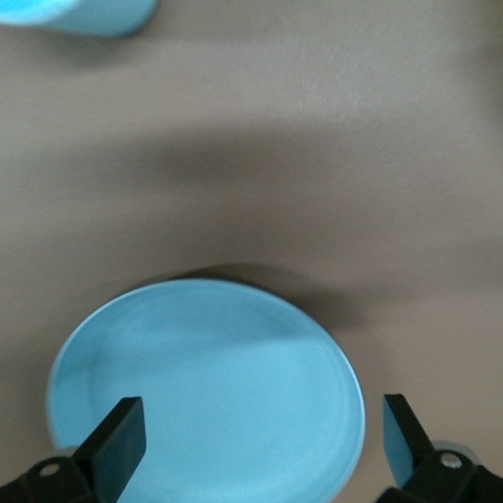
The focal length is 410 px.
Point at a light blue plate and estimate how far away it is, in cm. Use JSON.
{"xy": [250, 392], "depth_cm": 27.0}
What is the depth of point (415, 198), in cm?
23.5
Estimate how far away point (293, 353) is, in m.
0.261
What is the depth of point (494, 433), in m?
0.284
